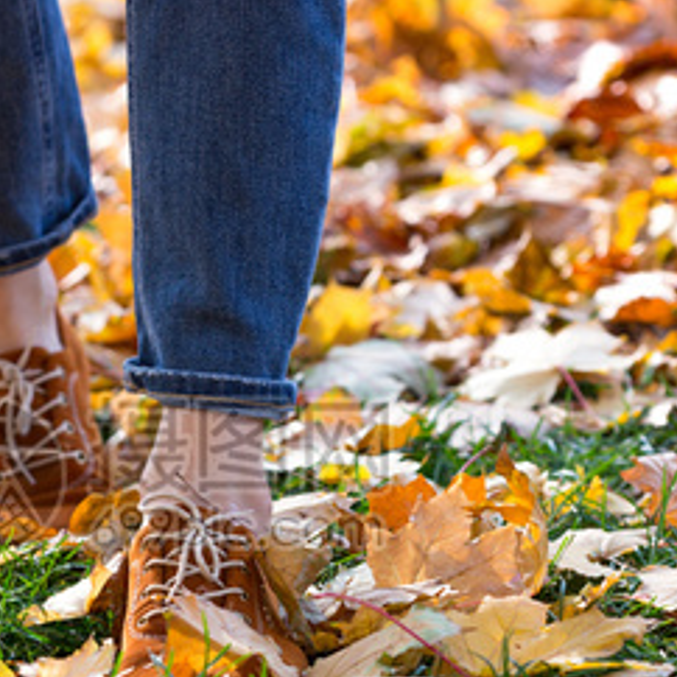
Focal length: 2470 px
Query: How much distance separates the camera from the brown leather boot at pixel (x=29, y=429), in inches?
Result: 81.8
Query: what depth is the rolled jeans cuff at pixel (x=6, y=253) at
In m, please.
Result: 2.053
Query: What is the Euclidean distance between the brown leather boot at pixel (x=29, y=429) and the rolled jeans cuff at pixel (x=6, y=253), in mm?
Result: 149
